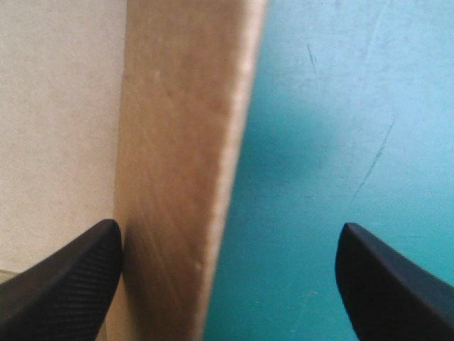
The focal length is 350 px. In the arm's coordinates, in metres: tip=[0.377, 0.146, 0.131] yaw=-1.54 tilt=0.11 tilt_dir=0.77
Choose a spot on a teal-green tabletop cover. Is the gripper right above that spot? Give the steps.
Teal-green tabletop cover: at (349, 140)
Where the gripper would land: (236, 192)
Error right in the picture ≈ 0.050 m
Error up in the picture ≈ 0.027 m
Picture right, in the arm's axes = (cos(yaw), sin(yaw)) = (cos(-1.54), sin(-1.54)) = (0.031, -1.000)
Picture up, in the arm's axes = (-sin(yaw), cos(yaw)) = (1.000, 0.031)
Move = error right × picture right + error up × picture up = 0.050 × (0.031, -1.000) + 0.027 × (1.000, 0.031) = (0.029, -0.049) m
Goal = tip + move = (0.377, 0.146) + (0.029, -0.049) = (0.406, 0.097) m
Distance to move = √(0.029² + (-0.049)²) = 0.057 m
Lined up (within 0.02 m)? 0.057 ≥ 0.02, so no
